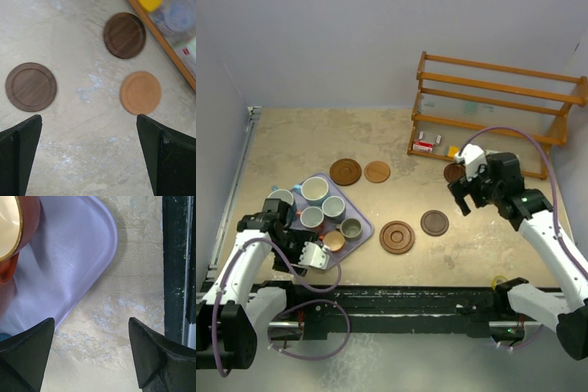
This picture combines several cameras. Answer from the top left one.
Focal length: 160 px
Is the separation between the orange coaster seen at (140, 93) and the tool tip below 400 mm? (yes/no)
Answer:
yes
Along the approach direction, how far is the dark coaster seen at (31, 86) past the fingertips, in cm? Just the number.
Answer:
12.0
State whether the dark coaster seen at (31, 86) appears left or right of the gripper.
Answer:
left
